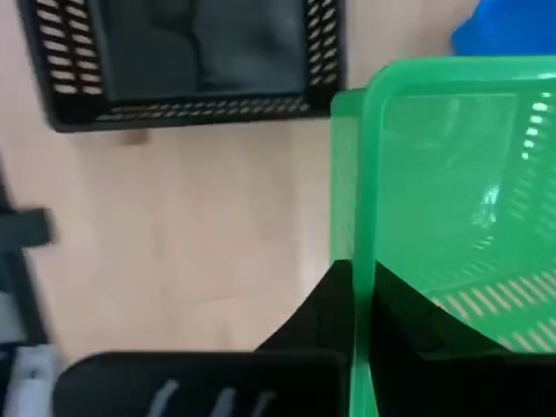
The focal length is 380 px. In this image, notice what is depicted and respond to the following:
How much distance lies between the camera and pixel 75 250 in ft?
0.923

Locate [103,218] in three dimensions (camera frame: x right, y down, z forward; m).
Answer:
(-0.121, 0.007, 0.276)

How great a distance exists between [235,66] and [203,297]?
0.567ft

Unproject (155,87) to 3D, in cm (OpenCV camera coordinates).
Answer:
(-7.8, -7.8, 25.2)

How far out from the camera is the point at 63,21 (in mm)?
221

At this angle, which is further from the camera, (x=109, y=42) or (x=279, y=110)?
(x=109, y=42)

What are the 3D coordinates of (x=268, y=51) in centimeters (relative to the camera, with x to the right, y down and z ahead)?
(-0.6, -10.4, 25.1)

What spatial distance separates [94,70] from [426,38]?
0.725 ft

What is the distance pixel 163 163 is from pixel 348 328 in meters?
0.228

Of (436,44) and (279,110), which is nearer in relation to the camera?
(279,110)

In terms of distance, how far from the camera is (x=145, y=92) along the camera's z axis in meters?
0.252

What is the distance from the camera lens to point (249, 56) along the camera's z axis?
0.822 ft

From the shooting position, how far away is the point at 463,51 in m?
0.254

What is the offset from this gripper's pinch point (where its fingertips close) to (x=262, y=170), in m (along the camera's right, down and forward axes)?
(-0.033, -0.046, 0.168)

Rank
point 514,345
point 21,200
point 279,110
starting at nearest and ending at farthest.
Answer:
1. point 514,345
2. point 279,110
3. point 21,200

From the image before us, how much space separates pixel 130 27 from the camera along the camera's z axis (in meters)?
0.240

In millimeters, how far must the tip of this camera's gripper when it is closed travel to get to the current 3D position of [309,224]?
184

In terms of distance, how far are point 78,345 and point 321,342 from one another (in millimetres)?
303

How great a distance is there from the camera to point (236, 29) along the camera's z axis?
0.245 metres

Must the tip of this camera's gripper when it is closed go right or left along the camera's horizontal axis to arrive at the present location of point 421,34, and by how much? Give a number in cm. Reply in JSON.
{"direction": "right", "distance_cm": 7.9}

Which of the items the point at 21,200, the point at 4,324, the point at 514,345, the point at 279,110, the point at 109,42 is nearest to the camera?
the point at 514,345

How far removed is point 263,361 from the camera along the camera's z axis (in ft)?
0.114

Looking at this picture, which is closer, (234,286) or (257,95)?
(257,95)

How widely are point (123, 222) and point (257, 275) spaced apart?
10.5 cm

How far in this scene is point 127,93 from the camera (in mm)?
252

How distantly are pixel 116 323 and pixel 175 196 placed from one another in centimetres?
11.3

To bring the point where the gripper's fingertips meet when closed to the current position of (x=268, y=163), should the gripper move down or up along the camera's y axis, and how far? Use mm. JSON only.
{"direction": "up", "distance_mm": 51}
